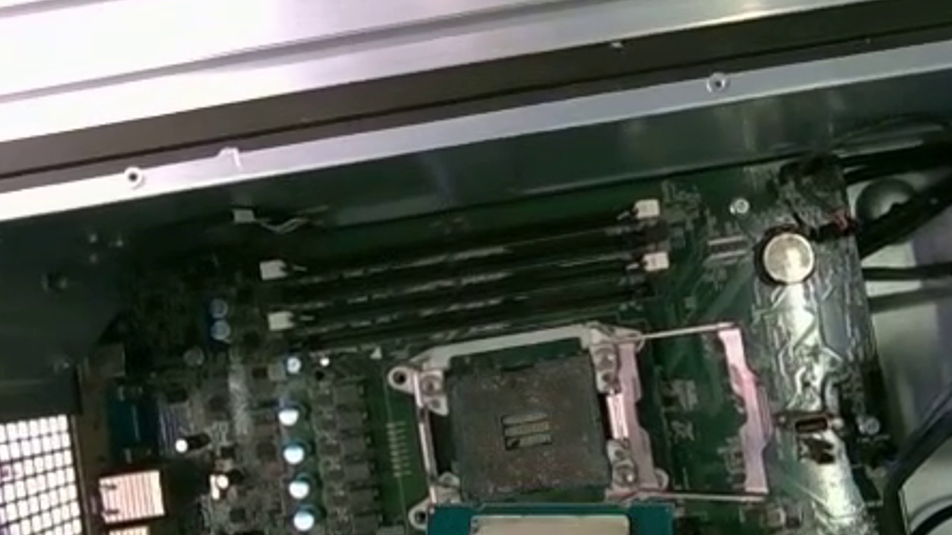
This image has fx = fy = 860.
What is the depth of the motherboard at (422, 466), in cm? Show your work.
True size: about 30.1 cm
Opposite edges: (99, 493), (883, 430)
Size in the image = sqrt((883 - 99)^2 + (493 - 430)^2) = 787 px
Distance = focal length * true size / size in the image = 860 * 30.1 / 787 = 32.9 cm
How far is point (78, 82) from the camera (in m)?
0.375
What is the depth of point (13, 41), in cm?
37.6
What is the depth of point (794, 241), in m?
0.339
